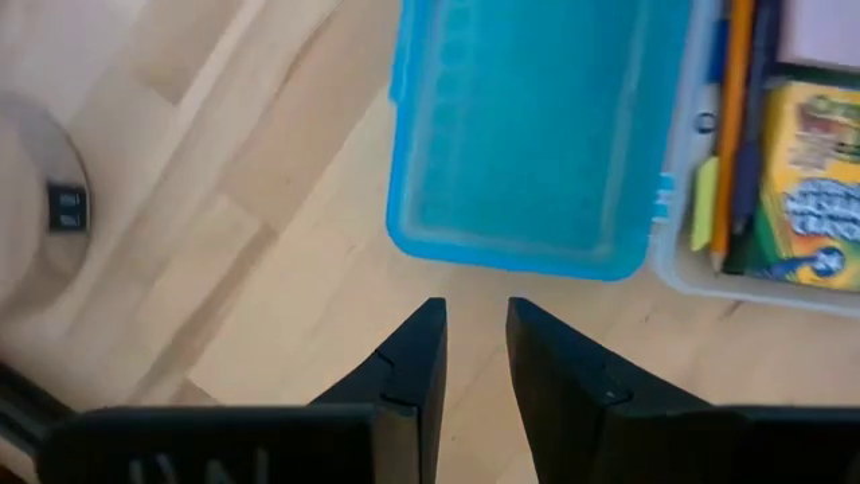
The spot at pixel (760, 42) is 0.019m above the table.
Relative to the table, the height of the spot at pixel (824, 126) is 0.030m.
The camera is 0.252m above the table.
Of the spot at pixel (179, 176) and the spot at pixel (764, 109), the spot at pixel (179, 176) is lower.
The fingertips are 0.144m off the table.
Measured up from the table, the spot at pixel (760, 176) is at 0.027m.
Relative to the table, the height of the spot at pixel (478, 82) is 0.000m.
